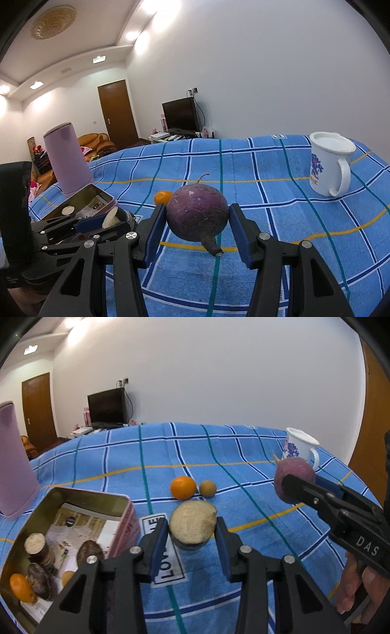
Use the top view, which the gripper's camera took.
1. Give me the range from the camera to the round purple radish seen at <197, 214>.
That's 10.0 centimeters.
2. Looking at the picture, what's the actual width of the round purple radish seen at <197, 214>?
Roughly 4.8 centimeters.
